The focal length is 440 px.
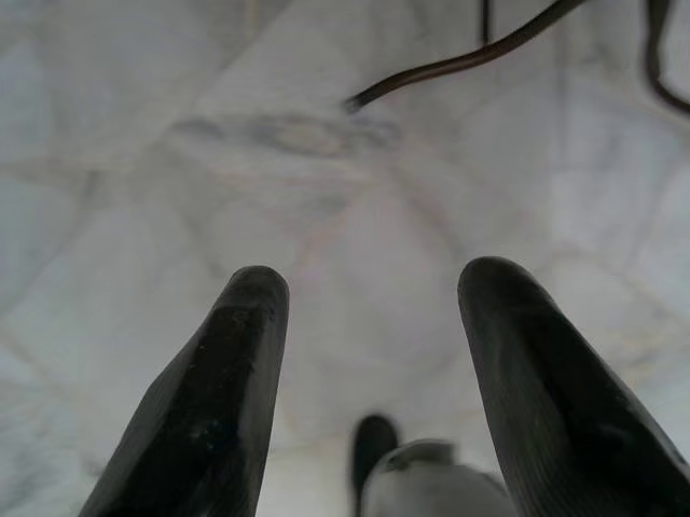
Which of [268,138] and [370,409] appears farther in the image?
[268,138]

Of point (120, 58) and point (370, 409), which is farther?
point (120, 58)

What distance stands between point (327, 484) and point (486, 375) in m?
0.581

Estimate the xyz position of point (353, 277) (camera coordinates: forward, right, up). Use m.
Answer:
(0.665, 0.010, -0.029)

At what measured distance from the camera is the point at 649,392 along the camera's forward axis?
633 millimetres

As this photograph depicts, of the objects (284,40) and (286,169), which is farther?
(284,40)

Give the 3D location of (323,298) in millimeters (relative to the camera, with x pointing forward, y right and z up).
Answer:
(656, -33, -60)

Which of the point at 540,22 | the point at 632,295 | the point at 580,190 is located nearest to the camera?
the point at 540,22

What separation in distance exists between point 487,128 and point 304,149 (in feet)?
1.098

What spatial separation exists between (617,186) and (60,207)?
97.9 cm

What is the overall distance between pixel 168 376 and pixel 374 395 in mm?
586

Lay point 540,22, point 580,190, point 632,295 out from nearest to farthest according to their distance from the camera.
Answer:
point 540,22
point 632,295
point 580,190

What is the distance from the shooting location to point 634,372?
0.639m

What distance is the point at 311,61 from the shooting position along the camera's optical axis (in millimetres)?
821

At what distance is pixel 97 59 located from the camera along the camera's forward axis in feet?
2.728

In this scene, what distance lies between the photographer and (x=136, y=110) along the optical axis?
31.86 inches

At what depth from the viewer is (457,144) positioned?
2.549 feet

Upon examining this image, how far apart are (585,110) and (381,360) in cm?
60.6

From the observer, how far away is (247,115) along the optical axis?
2.600ft

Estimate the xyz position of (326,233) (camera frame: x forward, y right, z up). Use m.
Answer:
(0.686, -0.032, 0.039)

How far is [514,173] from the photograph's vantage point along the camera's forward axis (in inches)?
30.34

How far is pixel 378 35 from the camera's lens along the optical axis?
0.838m

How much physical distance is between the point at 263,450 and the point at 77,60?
3.259 ft
